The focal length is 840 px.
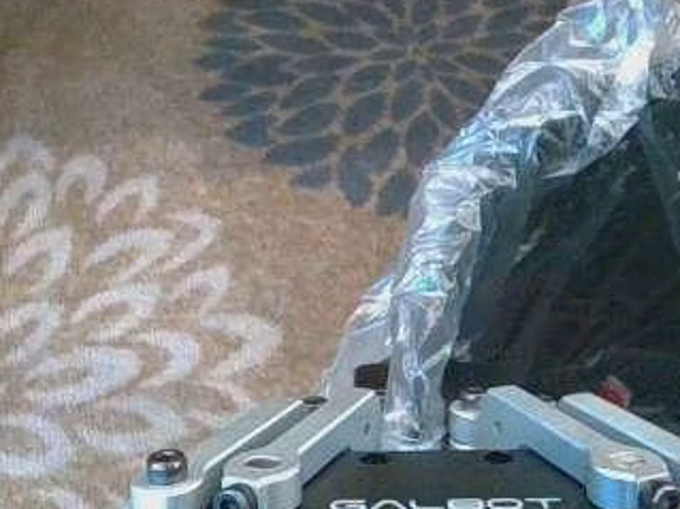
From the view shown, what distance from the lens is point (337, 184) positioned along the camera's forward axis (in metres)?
0.64

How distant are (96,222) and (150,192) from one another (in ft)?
0.14

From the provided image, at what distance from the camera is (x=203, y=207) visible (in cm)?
61.2

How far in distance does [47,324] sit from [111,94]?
0.21 meters

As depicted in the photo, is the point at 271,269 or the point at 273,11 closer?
the point at 271,269

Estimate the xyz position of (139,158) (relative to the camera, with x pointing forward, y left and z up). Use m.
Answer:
(0.635, 0.151, 0.073)

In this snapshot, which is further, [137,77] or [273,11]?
[273,11]

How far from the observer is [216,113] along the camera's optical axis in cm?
66.8

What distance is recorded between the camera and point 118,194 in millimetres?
612

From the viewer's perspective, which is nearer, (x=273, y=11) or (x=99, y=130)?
(x=99, y=130)

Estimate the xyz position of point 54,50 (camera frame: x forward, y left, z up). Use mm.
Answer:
(698, 238, 171)

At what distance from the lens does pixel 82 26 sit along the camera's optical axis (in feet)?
2.36

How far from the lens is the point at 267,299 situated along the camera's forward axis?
1.872 ft

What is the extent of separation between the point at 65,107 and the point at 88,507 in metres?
0.32

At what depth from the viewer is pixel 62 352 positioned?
536mm

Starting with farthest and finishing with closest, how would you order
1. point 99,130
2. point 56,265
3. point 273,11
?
point 273,11 → point 99,130 → point 56,265

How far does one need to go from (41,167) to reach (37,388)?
18.1cm

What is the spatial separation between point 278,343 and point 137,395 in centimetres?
9.2

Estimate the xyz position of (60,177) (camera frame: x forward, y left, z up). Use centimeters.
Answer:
(61.8, 20.3, 5.7)

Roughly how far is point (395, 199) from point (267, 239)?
0.10 meters

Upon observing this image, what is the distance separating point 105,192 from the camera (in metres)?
0.61

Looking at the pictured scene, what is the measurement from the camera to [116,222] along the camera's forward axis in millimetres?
598

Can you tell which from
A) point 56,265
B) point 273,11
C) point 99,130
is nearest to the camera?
point 56,265
